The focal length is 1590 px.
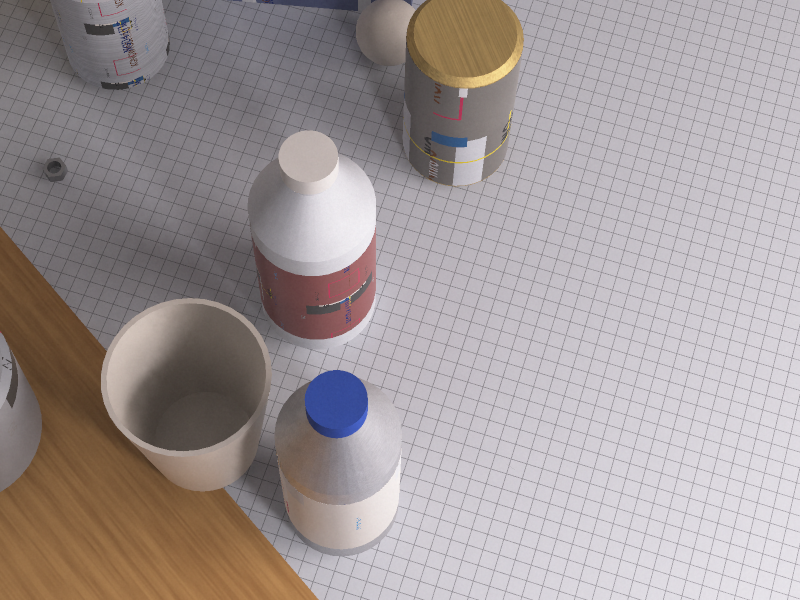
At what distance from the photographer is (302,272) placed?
845mm

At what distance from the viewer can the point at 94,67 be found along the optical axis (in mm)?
984

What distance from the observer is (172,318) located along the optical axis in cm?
85.1

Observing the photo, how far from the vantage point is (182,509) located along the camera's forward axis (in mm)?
898

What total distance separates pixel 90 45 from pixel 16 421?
24.4cm

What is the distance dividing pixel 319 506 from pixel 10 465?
0.616ft

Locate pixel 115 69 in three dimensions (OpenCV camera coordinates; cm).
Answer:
(-17.6, -14.3, 98.5)

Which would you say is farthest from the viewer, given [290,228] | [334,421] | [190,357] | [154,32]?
[154,32]

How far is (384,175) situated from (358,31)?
93 mm

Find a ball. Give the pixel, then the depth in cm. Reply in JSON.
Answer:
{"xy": [384, 31], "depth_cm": 98.8}

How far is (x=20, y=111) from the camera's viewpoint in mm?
1005

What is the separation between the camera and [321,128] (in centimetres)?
100.3

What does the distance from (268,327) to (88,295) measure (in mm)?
110

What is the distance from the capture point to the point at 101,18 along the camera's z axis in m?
0.935

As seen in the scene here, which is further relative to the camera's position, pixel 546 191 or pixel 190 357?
pixel 546 191

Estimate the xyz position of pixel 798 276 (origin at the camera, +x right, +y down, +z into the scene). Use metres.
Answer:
(0.242, -0.014, 0.966)

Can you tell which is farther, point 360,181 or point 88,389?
point 88,389

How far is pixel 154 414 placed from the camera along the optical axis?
0.905 meters
